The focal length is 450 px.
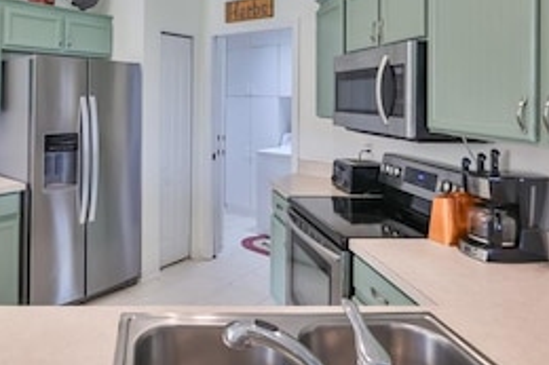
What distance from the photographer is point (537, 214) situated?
194 cm

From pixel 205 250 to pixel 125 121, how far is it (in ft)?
4.88

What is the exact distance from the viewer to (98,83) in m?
2.91

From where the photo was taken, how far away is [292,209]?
247 centimetres

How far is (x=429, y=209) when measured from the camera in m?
2.32

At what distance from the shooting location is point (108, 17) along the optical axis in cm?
334

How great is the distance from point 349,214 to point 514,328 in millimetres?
1058

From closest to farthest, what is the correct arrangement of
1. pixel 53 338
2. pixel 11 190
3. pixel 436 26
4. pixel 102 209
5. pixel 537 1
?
pixel 53 338, pixel 537 1, pixel 436 26, pixel 11 190, pixel 102 209

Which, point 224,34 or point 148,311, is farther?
point 224,34

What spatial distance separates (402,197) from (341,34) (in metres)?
0.98

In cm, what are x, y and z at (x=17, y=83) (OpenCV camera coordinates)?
(-173, -65, 264)

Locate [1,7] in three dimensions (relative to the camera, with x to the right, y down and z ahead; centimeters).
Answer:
(-186, -118, 256)

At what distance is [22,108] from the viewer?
8.68 ft

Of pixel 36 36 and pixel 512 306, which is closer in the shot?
pixel 512 306

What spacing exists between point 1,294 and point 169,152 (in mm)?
1659

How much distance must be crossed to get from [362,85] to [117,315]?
1.71 metres

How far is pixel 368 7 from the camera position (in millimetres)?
2380

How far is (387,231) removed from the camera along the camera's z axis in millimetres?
2166

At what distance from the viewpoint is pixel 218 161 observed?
421 centimetres

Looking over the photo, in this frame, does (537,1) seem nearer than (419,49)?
Yes

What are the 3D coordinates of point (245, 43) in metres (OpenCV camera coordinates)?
(-0.40, -1.71, 5.31)

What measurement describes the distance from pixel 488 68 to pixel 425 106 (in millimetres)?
415

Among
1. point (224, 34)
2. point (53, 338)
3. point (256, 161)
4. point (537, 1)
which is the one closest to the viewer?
point (53, 338)
